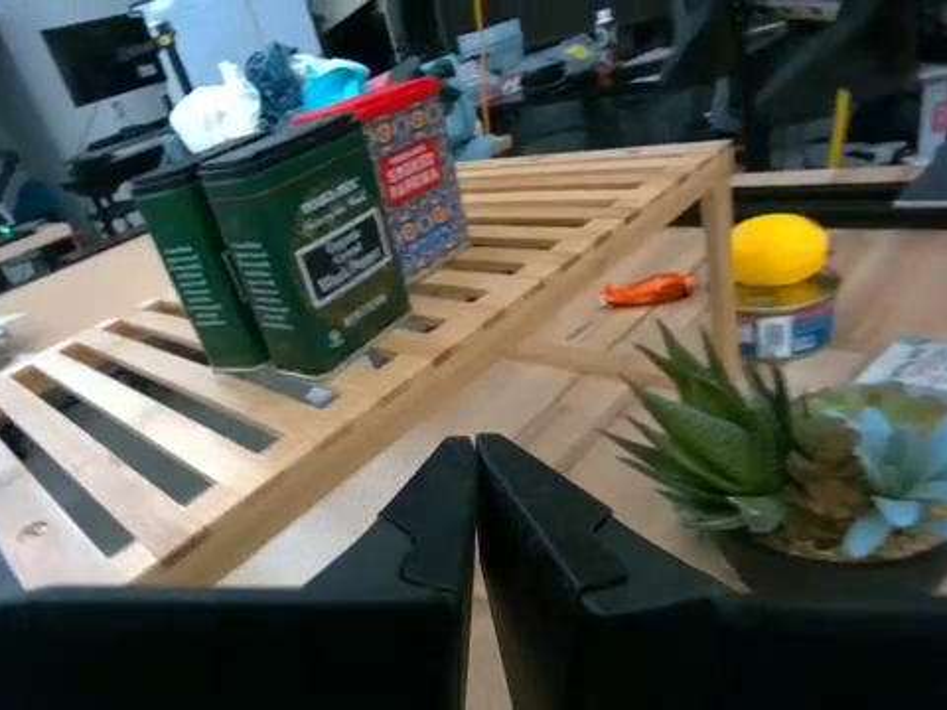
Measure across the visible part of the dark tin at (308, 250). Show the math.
True size ≈ 6.1 cm
Opposite edges: (237, 275), (386, 223)
Size in the image = √((386 - 237)² + (275 - 223)²) = 158 px
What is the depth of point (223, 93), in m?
1.463
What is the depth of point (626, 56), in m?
2.006
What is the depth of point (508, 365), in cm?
56.3
